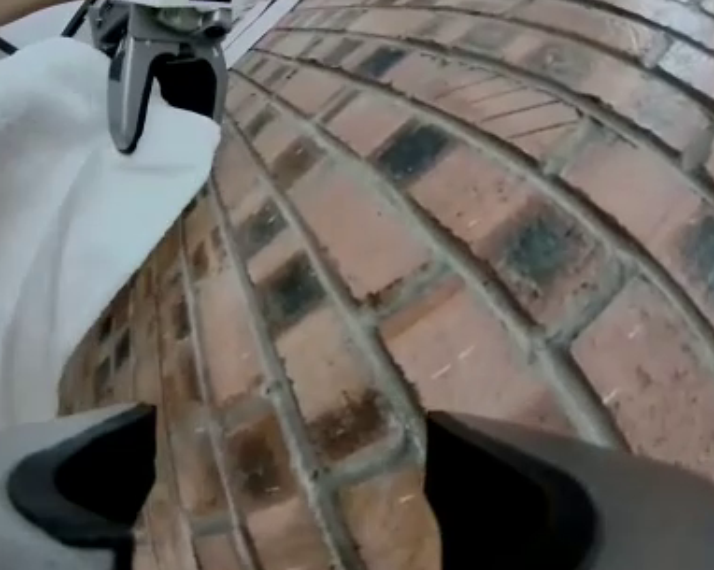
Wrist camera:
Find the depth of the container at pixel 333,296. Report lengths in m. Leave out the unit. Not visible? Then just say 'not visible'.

not visible

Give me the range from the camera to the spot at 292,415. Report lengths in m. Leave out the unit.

0.144

